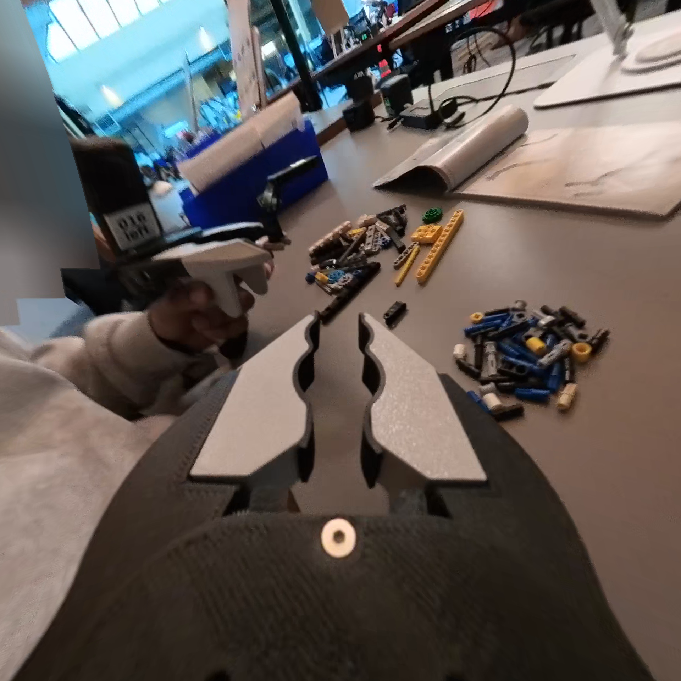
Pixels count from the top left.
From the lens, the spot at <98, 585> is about 1.9 in away.
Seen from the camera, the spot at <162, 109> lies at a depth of 187.6 in.
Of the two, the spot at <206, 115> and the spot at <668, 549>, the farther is the spot at <206, 115>.
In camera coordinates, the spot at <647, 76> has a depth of 12.3 in.
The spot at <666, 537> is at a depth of 4.2 in.
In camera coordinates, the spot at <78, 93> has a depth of 170.7 in.
